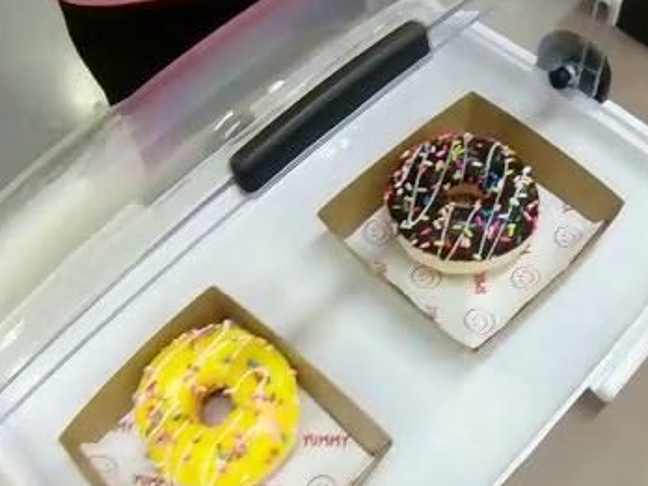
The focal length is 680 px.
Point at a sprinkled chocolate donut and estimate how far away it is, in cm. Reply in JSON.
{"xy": [462, 198], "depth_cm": 38.9}
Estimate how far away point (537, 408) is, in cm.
37.4
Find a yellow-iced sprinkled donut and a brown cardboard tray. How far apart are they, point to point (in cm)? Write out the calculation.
Yellow-iced sprinkled donut: pixel (211, 459), depth ≈ 34.1 cm
Brown cardboard tray: pixel (472, 114), depth ≈ 43.6 cm
Gap in the image plane ≈ 26.1 cm
Depth gap = 43.6 - 34.1 = 9.5 cm
Distance = √(gap in the image plane² + depth gap²) = √(26.1² + 9.5²) = 27.8 cm
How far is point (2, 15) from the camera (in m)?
1.892
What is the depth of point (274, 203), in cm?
43.6
